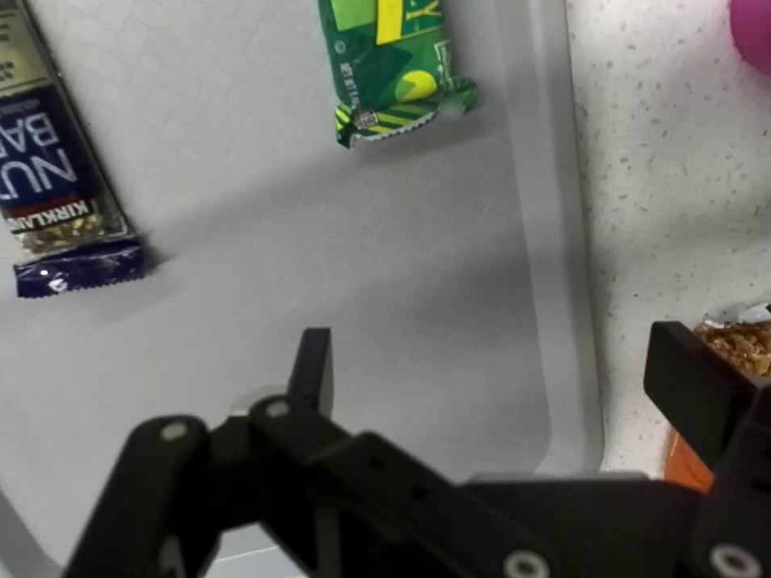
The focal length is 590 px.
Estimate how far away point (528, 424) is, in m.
0.287
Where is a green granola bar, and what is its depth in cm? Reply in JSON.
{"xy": [390, 50], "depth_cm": 18.9}
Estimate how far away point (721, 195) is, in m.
0.246
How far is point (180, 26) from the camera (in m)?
0.203
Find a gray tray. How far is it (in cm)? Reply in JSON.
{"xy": [404, 242], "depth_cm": 24.2}
